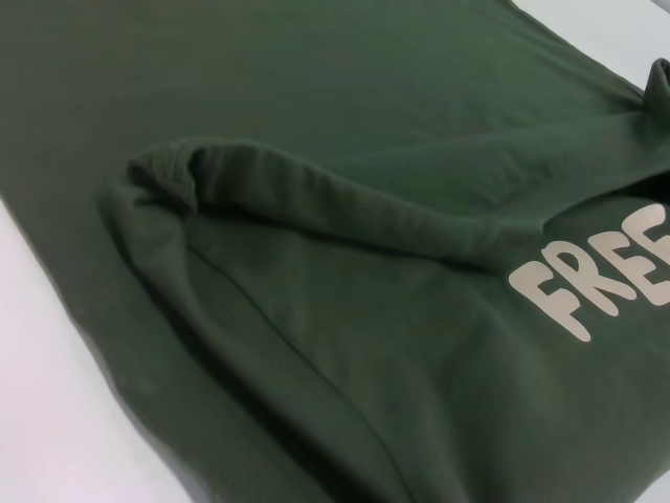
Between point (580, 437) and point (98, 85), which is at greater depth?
point (98, 85)
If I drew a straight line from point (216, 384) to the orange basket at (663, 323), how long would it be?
no orange basket visible
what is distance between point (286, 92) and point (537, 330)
0.196 meters
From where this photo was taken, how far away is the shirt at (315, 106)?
0.377 meters
